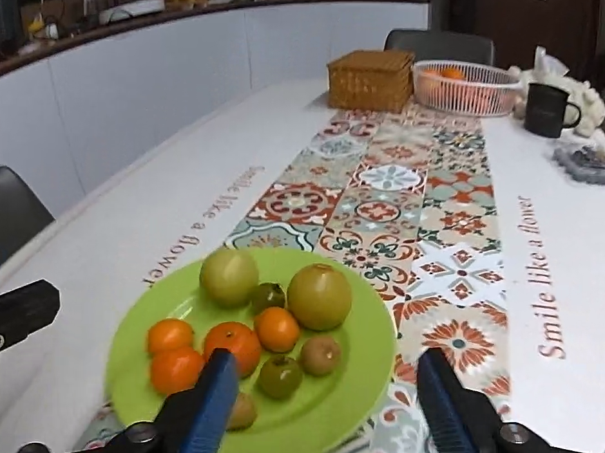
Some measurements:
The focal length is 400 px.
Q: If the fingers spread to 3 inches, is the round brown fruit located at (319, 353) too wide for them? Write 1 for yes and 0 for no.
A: 0
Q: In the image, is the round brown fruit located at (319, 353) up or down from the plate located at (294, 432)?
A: up
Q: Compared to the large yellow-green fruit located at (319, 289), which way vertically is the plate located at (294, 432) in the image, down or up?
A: down
